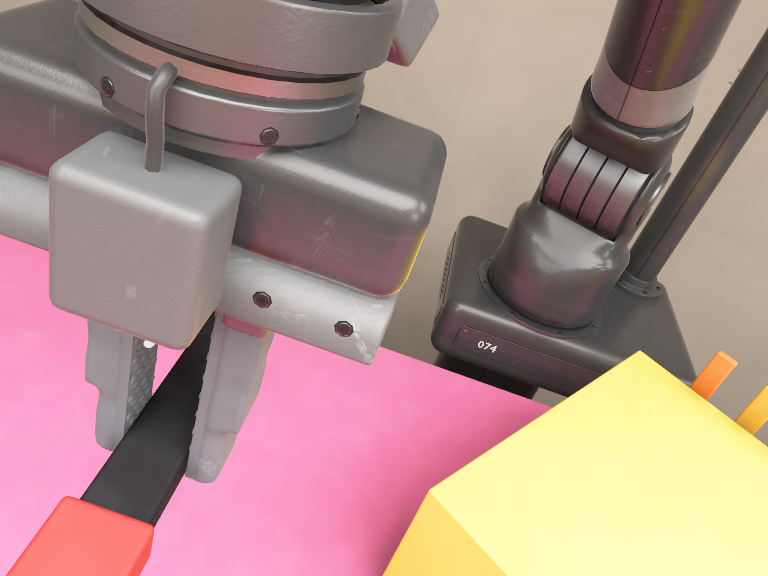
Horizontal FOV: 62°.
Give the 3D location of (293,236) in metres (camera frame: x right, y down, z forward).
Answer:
(-0.020, -0.011, 0.142)

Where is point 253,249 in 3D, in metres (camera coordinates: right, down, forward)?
(-0.030, -0.009, 0.147)

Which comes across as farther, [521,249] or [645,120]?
[521,249]

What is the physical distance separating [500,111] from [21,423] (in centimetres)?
116.3

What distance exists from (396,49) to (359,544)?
0.46 meters

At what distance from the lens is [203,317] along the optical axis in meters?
0.14

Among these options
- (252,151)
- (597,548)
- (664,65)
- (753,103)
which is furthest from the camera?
(753,103)

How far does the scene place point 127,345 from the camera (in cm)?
18.9

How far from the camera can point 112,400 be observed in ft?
0.66

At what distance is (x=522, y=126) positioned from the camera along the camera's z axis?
144.3 centimetres

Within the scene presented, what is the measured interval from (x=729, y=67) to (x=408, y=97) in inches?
26.04

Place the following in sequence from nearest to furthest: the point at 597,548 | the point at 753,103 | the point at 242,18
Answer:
the point at 242,18
the point at 597,548
the point at 753,103

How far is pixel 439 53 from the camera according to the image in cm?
138.9

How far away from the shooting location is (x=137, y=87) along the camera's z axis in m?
0.12

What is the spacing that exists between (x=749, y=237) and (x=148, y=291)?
5.346 feet

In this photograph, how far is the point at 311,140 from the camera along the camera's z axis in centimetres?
13.6

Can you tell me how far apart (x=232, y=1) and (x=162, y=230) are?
0.04m

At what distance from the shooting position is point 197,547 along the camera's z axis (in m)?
0.52

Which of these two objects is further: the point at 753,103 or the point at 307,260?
the point at 753,103

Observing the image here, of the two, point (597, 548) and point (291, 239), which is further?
point (597, 548)

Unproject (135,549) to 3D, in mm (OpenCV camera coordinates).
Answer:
(-69, 72, 178)

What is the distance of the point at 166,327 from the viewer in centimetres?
13.5

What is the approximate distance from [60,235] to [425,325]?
167.1 cm
